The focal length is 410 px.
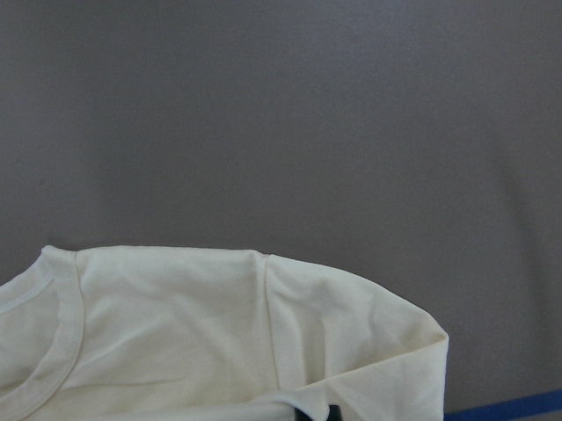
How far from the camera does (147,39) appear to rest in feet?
0.77

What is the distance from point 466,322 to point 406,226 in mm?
57

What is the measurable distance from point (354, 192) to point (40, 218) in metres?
0.19

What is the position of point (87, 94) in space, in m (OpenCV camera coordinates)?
(-0.114, -0.069, 0.241)

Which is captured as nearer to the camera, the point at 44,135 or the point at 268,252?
the point at 268,252

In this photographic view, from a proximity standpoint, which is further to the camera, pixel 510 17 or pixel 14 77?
pixel 14 77

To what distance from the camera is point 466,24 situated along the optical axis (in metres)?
0.21

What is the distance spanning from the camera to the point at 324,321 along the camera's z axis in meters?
0.21

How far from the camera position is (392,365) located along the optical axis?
0.669ft

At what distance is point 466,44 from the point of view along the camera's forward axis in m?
0.21

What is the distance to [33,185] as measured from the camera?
0.25 metres

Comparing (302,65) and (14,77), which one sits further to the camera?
(14,77)

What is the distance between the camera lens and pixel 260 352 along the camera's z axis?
0.22 m

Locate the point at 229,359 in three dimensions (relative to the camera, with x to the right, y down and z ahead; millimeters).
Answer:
(-28, 81, 221)

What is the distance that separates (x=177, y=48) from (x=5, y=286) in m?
0.18

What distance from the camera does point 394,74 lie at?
212 mm

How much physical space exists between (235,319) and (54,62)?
7.33 inches

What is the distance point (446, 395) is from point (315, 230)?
109mm

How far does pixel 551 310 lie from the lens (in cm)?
20.1

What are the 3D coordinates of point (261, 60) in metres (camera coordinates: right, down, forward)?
(-0.011, -0.083, 0.223)

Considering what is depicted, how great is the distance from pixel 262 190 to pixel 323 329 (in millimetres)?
80
